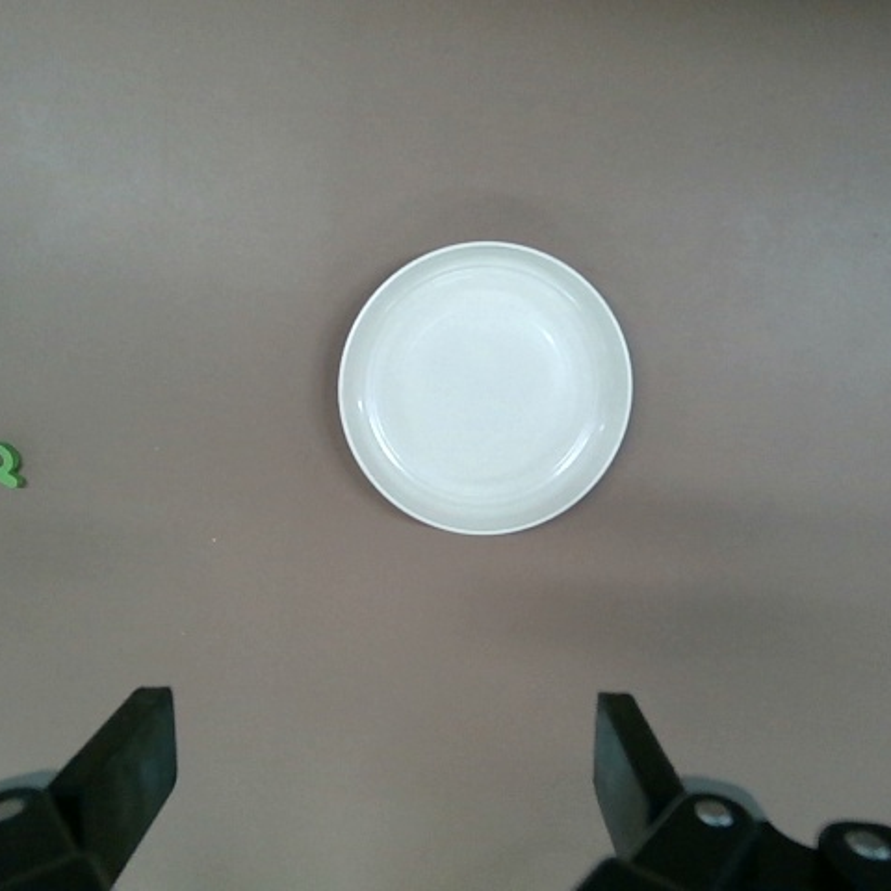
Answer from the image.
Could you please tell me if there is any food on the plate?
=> No, there isn't.
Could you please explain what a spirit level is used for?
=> A spirit level is used to check whether a surface is perfectly horizontal or vertical.
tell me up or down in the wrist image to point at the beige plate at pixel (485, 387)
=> up
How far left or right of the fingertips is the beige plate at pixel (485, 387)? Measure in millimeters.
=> right 46 millimeters
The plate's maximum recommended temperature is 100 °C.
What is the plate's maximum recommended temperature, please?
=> The plate's maximum recommended temperature is 100 °C.
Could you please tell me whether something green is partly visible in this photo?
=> Yes, there is.
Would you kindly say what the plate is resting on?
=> The plate is resting on a plain brownish-grey surface.
